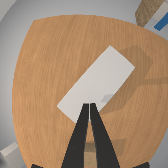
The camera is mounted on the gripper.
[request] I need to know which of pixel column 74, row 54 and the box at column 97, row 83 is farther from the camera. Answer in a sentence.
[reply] It would be pixel column 74, row 54.
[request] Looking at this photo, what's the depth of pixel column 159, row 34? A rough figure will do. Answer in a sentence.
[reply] The camera is 35 inches from pixel column 159, row 34.
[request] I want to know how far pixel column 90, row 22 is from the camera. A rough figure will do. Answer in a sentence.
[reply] I'd estimate 9 inches.
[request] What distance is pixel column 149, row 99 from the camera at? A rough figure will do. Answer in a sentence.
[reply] It's about 8 inches away.
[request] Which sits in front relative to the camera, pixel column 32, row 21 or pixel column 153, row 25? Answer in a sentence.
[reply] Pixel column 153, row 25 is nearer.
